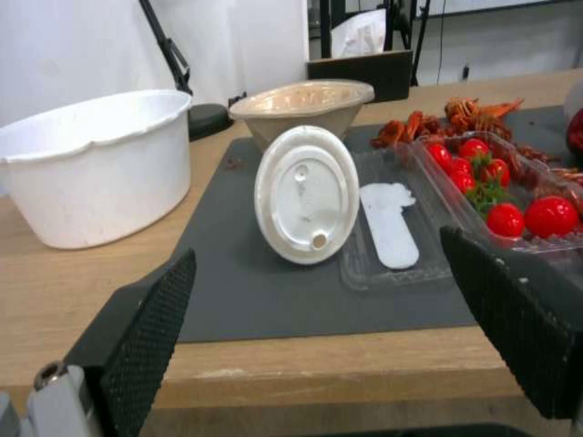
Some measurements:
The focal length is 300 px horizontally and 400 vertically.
<question>Is it the case that the point at column 421, row 159 lies farther from the camera than the white-lidded blue tub @ column 307, row 194? (Y/N)</question>
<answer>Y</answer>
<question>What depth does the camera see the point at column 77, row 308 at, in metres? Reply in plain English.</question>
<answer>Along the camera's viewing axis, the point at column 77, row 308 is 0.266 metres out.</answer>
<question>Say the depth of the point at column 354, row 231. Give it in metres. Reply in plain English.</question>
<answer>The depth at the point at column 354, row 231 is 0.293 metres.</answer>
<question>Estimate depth: the point at column 535, row 27. Give it in metres. Reply in plain English.</question>
<answer>In camera coordinates, the point at column 535, row 27 has a depth of 2.512 metres.</answer>
<question>What's farther from the viewpoint: the point at column 162, row 96 or the point at column 81, row 368? Reply in plain English.</question>
<answer>Checking the point at column 162, row 96 against the point at column 81, row 368, the farther from the camera turns out to be the point at column 162, row 96.</answer>
<question>Quick sanity check: the point at column 455, row 156 more than 0.82 metres out from the camera? (Y/N)</question>
<answer>N</answer>
<question>How far is it from the white-lidded blue tub @ column 307, row 194 over to the point at column 354, row 231, in metres? Reply in plain English.</question>
<answer>distance from the white-lidded blue tub @ column 307, row 194 to the point at column 354, row 231 is roughly 0.074 metres</answer>
<question>Checking: how far is the point at column 421, row 159 from the point at column 535, row 27, in metres? Reply in plain English.</question>
<answer>The direct distance between the point at column 421, row 159 and the point at column 535, row 27 works out to 3.156 metres.</answer>
